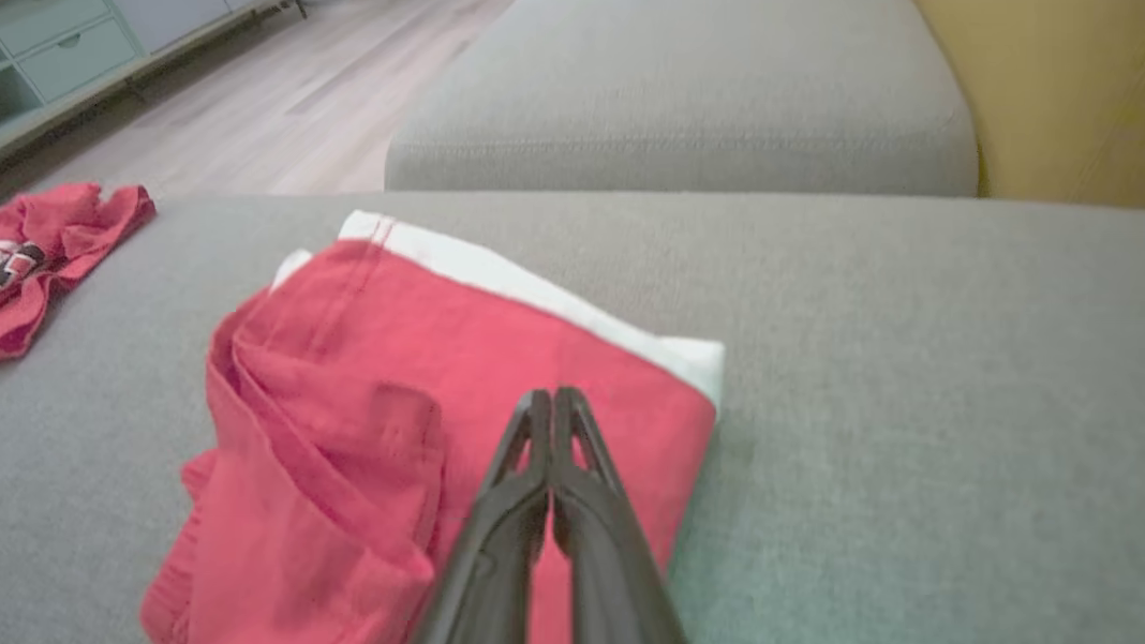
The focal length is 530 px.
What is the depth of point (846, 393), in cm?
18.6
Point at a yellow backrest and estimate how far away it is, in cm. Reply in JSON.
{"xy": [1081, 18], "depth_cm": 32.0}
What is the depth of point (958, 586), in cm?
13.9
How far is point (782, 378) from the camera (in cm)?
19.5
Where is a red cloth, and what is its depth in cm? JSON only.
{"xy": [60, 222], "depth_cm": 37.5}
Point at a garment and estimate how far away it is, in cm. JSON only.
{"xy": [380, 356], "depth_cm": 17.4}
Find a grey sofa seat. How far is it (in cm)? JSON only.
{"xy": [718, 61], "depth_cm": 47.3}
